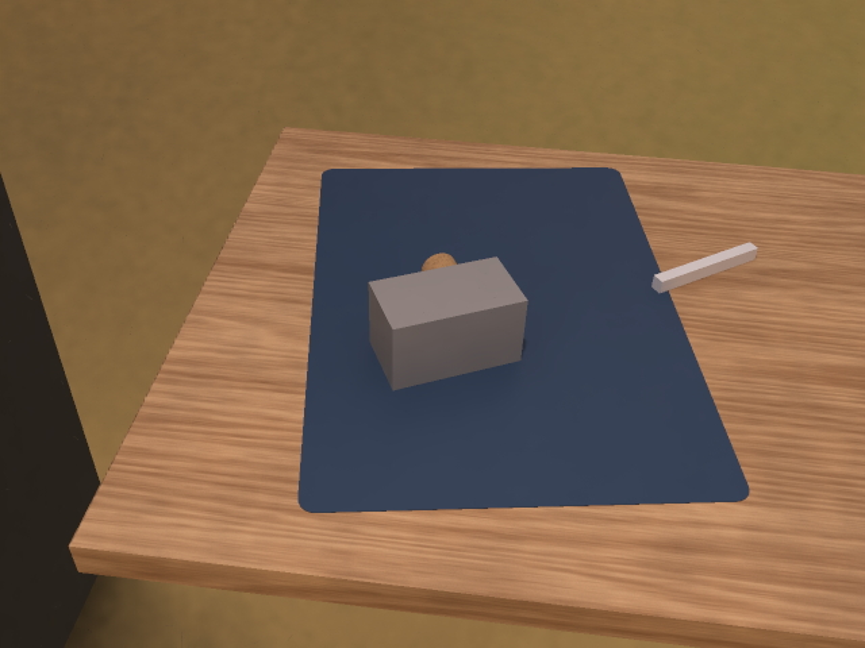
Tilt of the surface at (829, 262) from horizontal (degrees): 0
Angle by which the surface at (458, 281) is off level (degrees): 0
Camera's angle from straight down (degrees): 50
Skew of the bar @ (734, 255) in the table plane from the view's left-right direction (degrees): 29
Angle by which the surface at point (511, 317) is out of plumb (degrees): 0
